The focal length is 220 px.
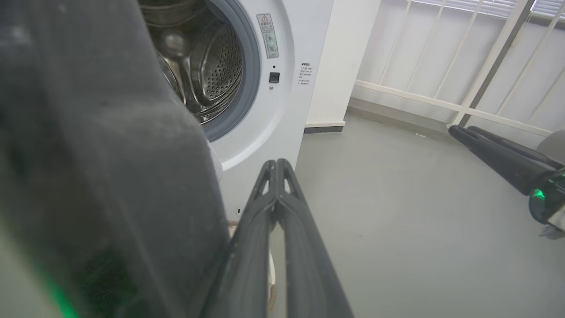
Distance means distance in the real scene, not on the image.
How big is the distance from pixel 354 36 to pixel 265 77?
89.9 cm

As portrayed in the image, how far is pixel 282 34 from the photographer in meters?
0.436

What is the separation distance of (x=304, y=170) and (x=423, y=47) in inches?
47.89

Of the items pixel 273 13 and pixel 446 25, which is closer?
pixel 273 13

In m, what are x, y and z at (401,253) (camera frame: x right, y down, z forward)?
(0.401, 0.334, 0.707)

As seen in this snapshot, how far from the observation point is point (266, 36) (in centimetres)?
43.1

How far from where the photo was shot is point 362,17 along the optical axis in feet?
3.565

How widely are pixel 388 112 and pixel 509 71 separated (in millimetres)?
738

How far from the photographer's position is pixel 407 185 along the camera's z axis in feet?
3.362

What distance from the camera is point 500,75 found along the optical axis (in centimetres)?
123.4

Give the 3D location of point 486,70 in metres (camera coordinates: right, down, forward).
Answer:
(1.246, -0.506, 1.244)

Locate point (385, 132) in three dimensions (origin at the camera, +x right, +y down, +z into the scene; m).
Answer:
(0.729, -0.144, 1.494)

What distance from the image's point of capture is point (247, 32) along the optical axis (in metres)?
0.414

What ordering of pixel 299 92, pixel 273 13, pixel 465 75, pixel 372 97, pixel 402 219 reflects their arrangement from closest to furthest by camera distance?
1. pixel 273 13
2. pixel 299 92
3. pixel 402 219
4. pixel 465 75
5. pixel 372 97

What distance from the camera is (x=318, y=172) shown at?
101.9cm

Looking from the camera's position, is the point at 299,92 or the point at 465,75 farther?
the point at 465,75

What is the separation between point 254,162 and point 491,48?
157.9 centimetres

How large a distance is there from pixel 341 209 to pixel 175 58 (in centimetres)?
81.0

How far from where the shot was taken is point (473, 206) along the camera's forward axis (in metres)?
0.956

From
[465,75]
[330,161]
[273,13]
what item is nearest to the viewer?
[273,13]

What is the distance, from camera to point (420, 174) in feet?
3.698

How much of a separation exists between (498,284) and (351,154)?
750mm

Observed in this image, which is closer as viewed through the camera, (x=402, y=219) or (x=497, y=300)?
(x=497, y=300)
